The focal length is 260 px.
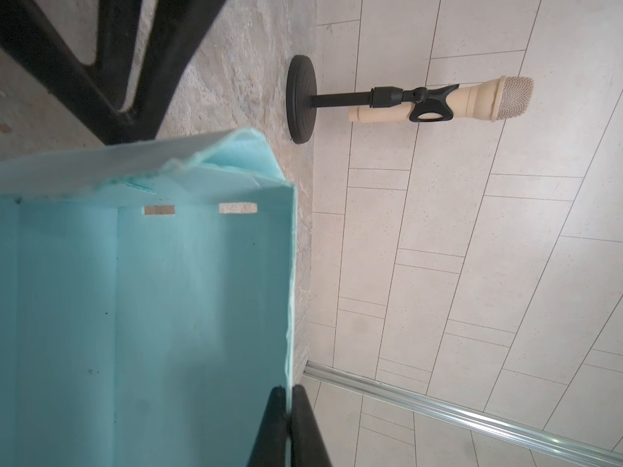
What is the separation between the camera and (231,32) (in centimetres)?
24.0

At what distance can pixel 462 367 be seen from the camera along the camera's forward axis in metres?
0.691

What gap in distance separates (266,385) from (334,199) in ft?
1.742

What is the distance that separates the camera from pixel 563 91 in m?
0.487

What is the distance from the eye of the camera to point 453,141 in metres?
0.538

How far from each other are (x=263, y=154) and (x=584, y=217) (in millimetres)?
675

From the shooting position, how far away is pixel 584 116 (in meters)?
0.492

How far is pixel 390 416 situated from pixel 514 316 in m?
0.381

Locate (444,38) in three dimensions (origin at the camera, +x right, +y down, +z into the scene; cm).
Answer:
(21.6, -30.1, 49.0)

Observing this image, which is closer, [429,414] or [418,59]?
[418,59]

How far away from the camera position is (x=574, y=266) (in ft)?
1.858

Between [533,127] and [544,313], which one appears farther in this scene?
[544,313]

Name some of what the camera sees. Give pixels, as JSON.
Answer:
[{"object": "blue box", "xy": [185, 302]}]

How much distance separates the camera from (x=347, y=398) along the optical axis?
736 millimetres

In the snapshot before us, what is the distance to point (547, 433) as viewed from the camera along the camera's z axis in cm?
69.4

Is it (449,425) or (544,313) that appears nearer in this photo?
(544,313)

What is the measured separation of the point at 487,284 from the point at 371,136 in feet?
1.279

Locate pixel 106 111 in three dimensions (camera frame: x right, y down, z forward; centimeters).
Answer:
(-6.3, -3.5, 7.6)
